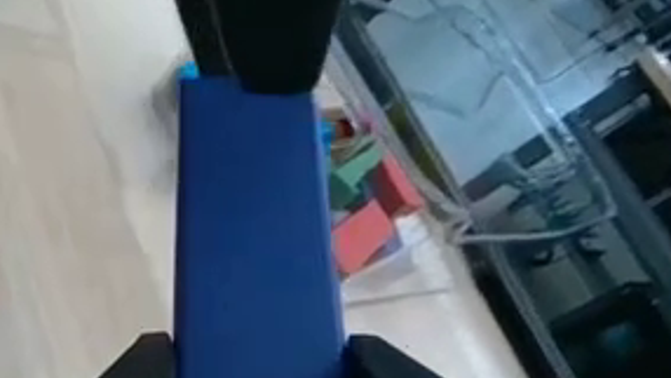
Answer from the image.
How far is the surface at column 575, row 355 away from the surface at column 17, row 313, in centimetres? Answer in JSON. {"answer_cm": 245.2}
Straight-line distance, the surface at column 102, row 252 to the surface at column 289, row 329, in centimetres? Answer in JSON. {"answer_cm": 22.2}
Checking: how far is the surface at column 17, row 313 from my camera right now, in centimetres? Answer in JSON. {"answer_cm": 25.3}
How far is the surface at column 608, row 318 located from the surface at column 402, row 205, in centimetres? Answer in JSON. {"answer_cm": 218.8}
How far is the surface at column 608, row 318 from where the picture was taken, in centimetres? Answer in JSON. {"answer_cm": 247.9}
